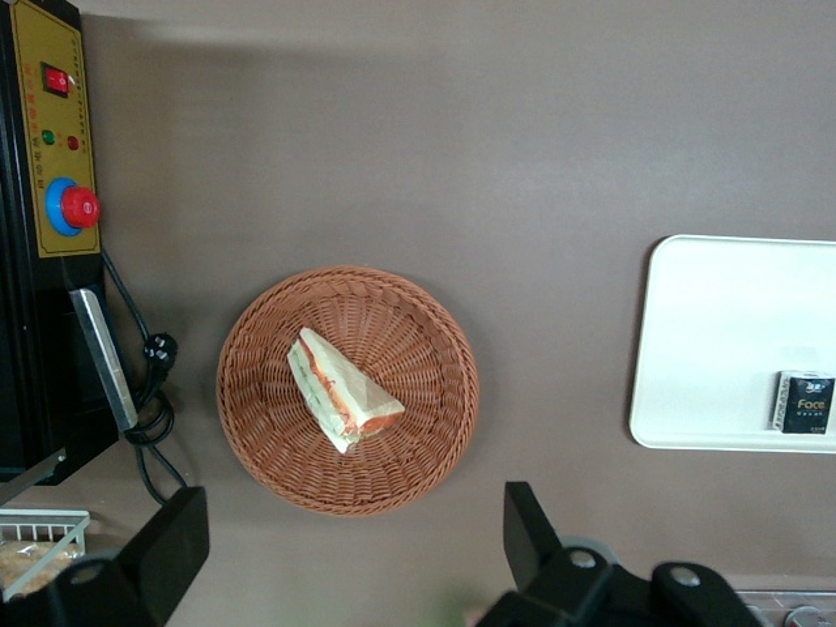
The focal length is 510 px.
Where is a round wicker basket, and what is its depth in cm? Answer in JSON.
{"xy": [431, 327], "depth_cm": 57.5}
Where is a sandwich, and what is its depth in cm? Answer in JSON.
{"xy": [341, 389], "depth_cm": 51.7}
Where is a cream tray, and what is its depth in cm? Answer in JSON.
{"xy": [711, 340], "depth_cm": 61.8}
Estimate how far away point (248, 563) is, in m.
0.668
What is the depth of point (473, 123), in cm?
56.6
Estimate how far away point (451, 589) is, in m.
0.680
